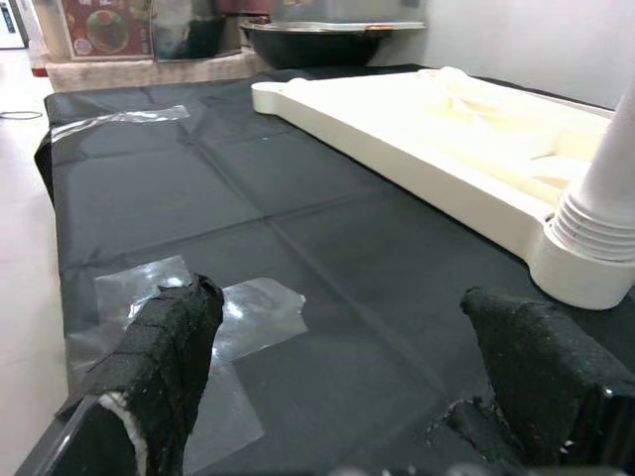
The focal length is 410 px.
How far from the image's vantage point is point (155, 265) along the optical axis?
0.918 ft

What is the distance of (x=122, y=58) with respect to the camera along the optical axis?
978mm

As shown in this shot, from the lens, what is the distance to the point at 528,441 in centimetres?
7.8

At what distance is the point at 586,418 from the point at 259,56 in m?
1.02

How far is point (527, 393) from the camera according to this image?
0.258 ft

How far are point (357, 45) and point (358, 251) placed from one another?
718mm

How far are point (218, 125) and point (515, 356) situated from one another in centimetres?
52.5

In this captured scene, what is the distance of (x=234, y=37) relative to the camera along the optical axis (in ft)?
3.71

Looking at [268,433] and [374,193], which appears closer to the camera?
[268,433]

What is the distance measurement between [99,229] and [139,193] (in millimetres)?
63

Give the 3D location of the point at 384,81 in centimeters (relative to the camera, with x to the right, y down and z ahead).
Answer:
(10.4, -26.4, 68.1)

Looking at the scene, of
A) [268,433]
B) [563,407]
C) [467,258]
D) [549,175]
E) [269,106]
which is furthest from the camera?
[269,106]

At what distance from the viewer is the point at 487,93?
0.63 meters

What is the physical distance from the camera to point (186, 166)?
0.43m

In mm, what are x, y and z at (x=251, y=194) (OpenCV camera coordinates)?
(-65, -41, 376)

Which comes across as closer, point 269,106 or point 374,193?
point 374,193

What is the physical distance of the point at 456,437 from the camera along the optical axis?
7.9 cm

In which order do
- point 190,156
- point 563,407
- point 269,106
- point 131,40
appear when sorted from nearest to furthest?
point 563,407, point 190,156, point 269,106, point 131,40

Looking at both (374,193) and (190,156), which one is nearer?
(374,193)

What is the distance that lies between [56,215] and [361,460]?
31.3cm

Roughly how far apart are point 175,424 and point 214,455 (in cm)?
11.0

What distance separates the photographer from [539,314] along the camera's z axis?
8.1 centimetres

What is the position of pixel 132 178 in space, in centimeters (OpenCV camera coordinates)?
(-18.6, -5.9, 39.6)
